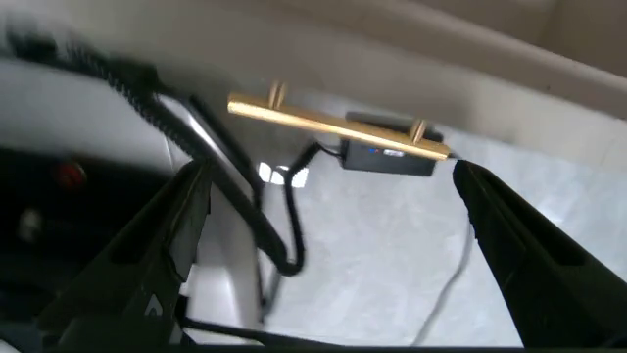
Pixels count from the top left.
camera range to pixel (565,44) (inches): 10
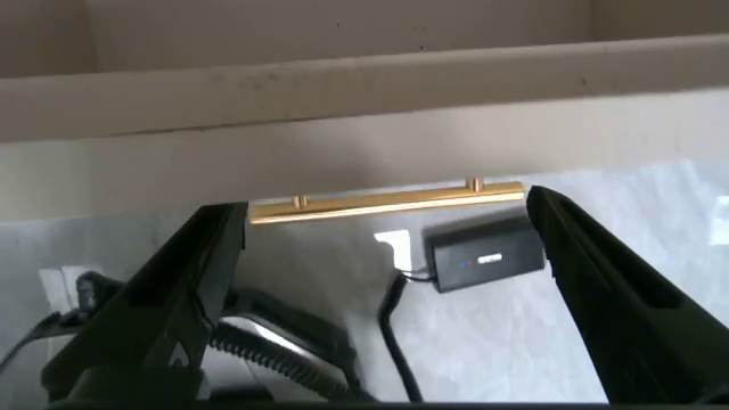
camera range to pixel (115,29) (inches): 9
